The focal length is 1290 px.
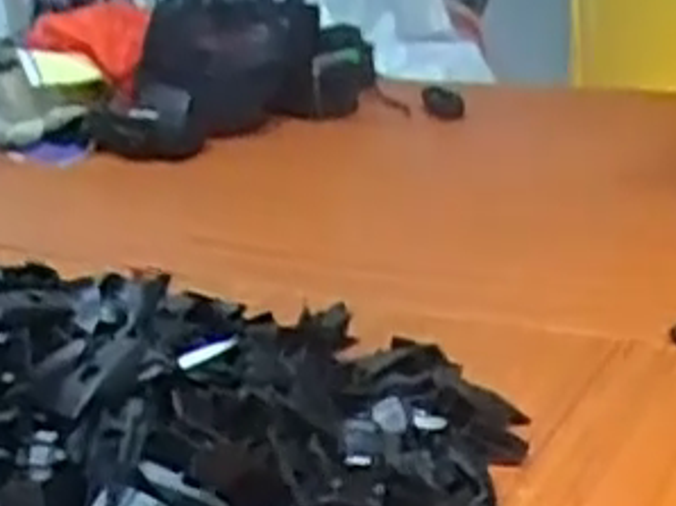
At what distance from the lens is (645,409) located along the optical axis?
0.624 meters

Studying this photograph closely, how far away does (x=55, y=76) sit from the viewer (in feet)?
3.814

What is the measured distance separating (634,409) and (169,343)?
0.230 meters

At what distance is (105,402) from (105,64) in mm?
748

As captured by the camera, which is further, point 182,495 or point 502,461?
point 502,461

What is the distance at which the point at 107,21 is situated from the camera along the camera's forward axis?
1.154 m

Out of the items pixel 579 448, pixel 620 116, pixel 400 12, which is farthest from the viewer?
pixel 400 12

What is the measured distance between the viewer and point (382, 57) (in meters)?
1.706

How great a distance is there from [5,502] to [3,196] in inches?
25.12

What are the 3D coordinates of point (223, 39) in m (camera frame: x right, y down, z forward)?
(-0.102, -0.189, 1.141)

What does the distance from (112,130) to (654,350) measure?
0.537m

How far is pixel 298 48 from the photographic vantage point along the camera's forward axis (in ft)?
3.754

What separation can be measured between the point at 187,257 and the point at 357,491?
0.386 m

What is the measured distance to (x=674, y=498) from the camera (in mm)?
548

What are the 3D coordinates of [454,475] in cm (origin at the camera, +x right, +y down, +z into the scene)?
(4.8, 9.2, 53.5)

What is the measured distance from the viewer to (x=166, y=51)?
1158mm

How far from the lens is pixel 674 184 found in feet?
3.038

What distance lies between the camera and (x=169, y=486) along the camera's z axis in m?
0.440

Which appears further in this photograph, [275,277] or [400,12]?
[400,12]

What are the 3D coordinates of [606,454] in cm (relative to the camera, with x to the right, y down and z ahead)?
(12.0, 9.0, 58.4)

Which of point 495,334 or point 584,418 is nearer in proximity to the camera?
point 584,418

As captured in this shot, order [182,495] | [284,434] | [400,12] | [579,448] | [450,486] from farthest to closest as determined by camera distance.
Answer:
1. [400,12]
2. [579,448]
3. [450,486]
4. [284,434]
5. [182,495]

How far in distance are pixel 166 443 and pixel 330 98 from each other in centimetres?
75.3
